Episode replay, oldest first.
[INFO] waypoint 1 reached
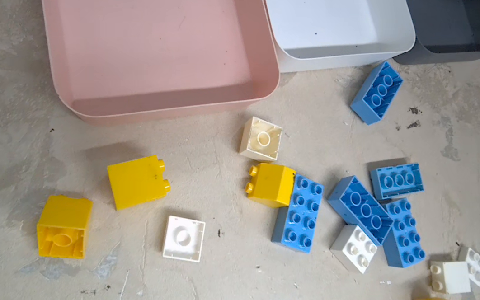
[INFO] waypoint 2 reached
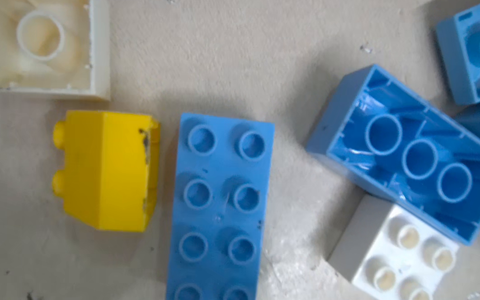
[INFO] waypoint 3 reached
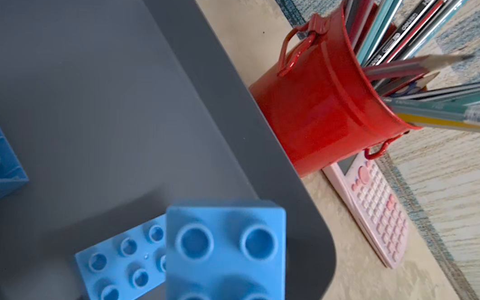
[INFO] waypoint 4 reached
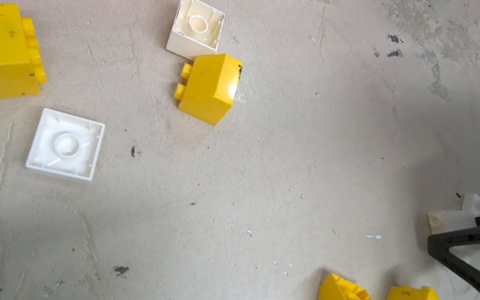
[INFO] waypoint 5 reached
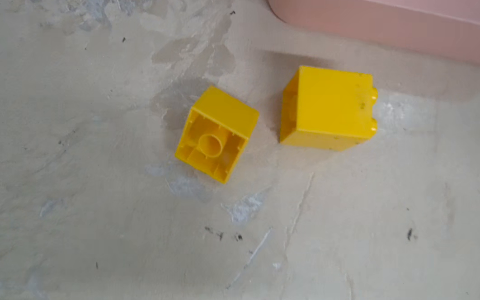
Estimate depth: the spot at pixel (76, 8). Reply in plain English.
Looking through the camera, the spot at pixel (76, 8) is about 18.0 cm away.
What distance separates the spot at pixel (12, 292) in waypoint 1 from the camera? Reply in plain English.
The depth at the spot at pixel (12, 292) in waypoint 1 is 20.7 cm.
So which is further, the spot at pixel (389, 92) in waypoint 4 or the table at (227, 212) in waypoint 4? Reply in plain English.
Depth comparison of the spot at pixel (389, 92) in waypoint 4 and the table at (227, 212) in waypoint 4: the farther is the spot at pixel (389, 92) in waypoint 4.
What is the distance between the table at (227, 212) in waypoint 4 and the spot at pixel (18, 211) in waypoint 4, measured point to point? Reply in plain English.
The direct distance between the table at (227, 212) in waypoint 4 and the spot at pixel (18, 211) in waypoint 4 works out to 11.7 cm.
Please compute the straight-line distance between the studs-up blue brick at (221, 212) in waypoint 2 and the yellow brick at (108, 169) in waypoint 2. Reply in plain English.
A straight line from the studs-up blue brick at (221, 212) in waypoint 2 to the yellow brick at (108, 169) in waypoint 2 would be 3.8 cm long.
